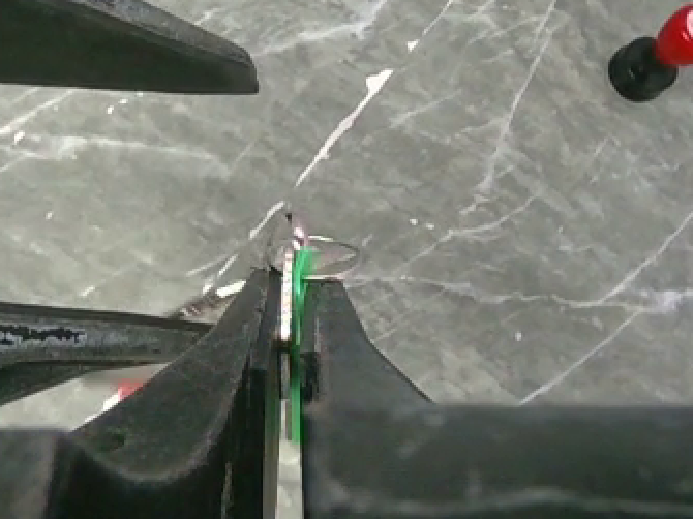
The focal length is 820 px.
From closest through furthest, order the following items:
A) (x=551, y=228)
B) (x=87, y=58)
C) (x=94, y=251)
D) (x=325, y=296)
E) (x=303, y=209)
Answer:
1. (x=325, y=296)
2. (x=87, y=58)
3. (x=94, y=251)
4. (x=303, y=209)
5. (x=551, y=228)

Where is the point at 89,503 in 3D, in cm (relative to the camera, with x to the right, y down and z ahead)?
(-1.3, 1.2, 4.0)

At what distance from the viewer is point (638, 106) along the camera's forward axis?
0.551 metres

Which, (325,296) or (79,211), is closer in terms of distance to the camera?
(325,296)

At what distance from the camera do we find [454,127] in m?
0.514

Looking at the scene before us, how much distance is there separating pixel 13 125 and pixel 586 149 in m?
0.356

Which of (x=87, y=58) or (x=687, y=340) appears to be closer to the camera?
(x=87, y=58)

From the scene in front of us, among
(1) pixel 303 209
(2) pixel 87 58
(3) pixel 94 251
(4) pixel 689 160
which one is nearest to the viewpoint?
(2) pixel 87 58

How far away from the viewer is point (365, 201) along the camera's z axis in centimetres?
49.0

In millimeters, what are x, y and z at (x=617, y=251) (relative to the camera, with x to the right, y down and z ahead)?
(174, -6, 526)

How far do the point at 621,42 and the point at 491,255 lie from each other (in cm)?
18.8

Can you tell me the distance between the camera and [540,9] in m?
0.547

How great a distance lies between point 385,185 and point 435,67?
0.291 ft

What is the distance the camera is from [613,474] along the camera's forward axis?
38mm

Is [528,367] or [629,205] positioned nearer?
[528,367]

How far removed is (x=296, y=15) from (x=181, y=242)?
0.163 m

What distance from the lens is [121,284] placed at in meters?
0.446

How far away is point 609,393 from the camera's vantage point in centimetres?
50.6

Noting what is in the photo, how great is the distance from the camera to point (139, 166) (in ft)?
1.510

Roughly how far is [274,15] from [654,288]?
0.978 feet

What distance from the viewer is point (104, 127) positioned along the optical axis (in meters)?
0.459

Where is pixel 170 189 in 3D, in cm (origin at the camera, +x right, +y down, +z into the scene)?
(-10.1, -4.1, 46.3)

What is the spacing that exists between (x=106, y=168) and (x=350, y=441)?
17.42 inches
